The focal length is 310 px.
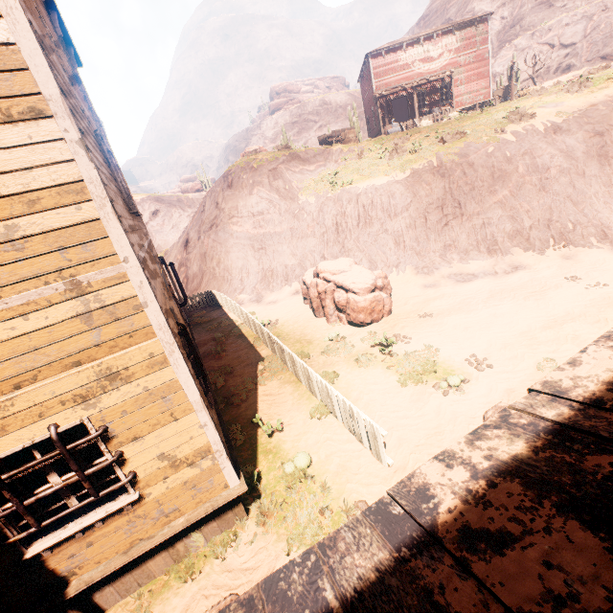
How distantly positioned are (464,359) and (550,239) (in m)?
9.18

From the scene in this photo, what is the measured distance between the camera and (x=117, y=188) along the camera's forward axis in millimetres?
6148

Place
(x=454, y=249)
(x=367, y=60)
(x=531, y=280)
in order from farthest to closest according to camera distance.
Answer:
(x=367, y=60)
(x=454, y=249)
(x=531, y=280)

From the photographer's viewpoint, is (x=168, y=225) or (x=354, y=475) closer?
(x=354, y=475)

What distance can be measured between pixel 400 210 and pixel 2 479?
54.1 feet

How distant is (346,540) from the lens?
4.98 feet

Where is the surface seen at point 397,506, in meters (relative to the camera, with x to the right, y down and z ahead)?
(0.48, 1.05, 1.61)

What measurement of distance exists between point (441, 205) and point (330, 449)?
13.4 metres

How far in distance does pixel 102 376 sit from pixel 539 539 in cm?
456

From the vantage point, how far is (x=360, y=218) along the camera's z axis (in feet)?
55.2

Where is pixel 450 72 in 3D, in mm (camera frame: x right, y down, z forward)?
(11853, -19257, 25203)

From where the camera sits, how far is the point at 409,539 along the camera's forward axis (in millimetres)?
1418

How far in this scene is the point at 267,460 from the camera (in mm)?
6895

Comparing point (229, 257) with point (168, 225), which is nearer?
point (229, 257)

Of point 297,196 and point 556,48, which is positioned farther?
point 556,48

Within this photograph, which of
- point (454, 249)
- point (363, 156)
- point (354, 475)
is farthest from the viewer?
point (363, 156)

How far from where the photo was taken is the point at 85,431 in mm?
8047

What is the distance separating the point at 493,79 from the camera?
1572 inches

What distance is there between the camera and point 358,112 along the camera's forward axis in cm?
5462

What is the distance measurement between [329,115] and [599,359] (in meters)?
63.7

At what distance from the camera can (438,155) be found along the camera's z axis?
16.6 metres

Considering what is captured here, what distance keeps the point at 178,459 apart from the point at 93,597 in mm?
2553

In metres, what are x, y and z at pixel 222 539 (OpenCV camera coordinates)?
(-1.47, 4.08, 5.36)
